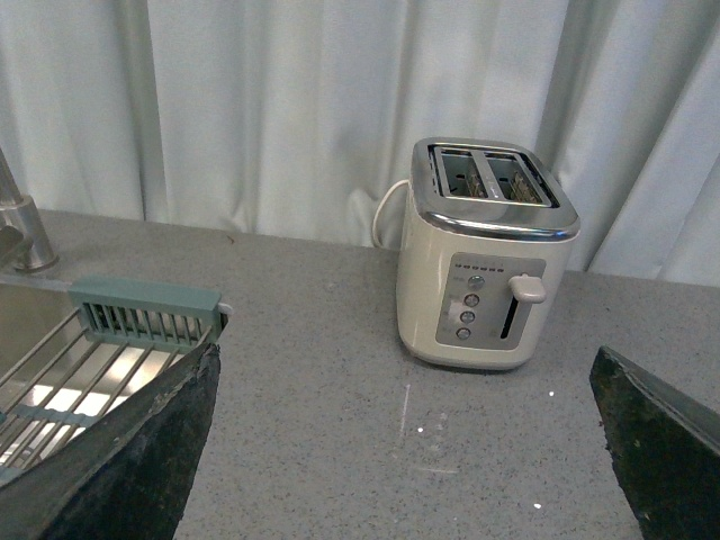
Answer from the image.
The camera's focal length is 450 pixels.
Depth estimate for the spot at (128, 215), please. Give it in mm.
About 702 mm from the camera.

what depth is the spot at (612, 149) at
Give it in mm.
Looks like 567 mm.

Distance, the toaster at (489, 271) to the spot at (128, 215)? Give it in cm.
My estimate is 57.4 cm.

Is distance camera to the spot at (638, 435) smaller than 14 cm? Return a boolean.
true

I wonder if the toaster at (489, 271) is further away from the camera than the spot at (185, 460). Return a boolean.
true

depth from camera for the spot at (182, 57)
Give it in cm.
It's about 55.4 cm away.

